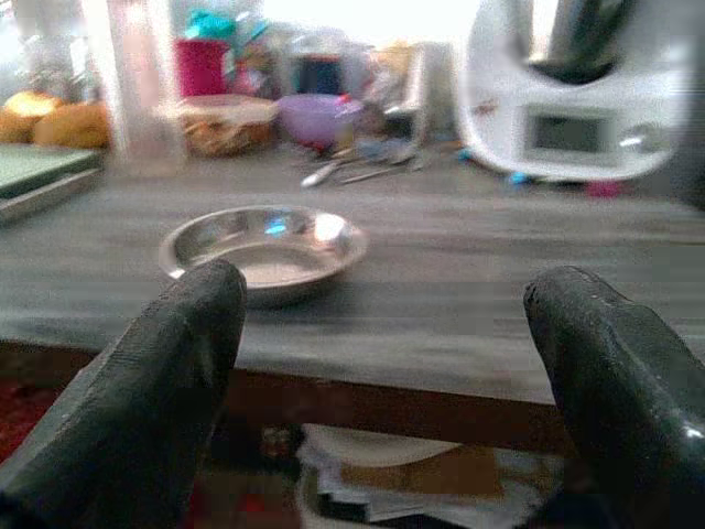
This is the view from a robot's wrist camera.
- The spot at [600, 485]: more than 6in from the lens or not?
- no
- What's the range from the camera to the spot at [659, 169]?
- It's roughly 55.5cm from the lens.
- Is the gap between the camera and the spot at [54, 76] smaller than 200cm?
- yes
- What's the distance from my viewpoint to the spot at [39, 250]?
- Roughly 36.5cm from the viewpoint.
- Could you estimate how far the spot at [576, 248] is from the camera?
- I'd say 41.1cm.
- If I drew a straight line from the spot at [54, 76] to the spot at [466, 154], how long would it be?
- approx 77.8cm
